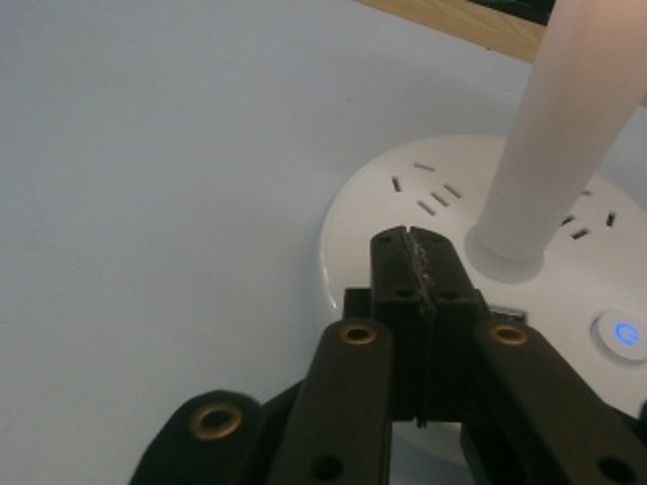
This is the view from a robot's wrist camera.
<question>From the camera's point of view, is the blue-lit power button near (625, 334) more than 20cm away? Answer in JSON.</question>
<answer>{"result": false}</answer>
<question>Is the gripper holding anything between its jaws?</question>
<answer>No, it looks empty</answer>
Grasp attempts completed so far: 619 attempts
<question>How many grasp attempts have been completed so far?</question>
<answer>So far, 619 grasp attempts have been completed.</answer>
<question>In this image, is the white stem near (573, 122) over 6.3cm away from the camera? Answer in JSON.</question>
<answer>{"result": true}</answer>
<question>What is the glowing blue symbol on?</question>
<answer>A button on the white base</answer>
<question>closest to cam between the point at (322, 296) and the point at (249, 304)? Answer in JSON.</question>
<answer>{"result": "point at (322, 296)"}</answer>
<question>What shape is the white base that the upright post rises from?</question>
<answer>It is round, like a shallow disc.</answer>
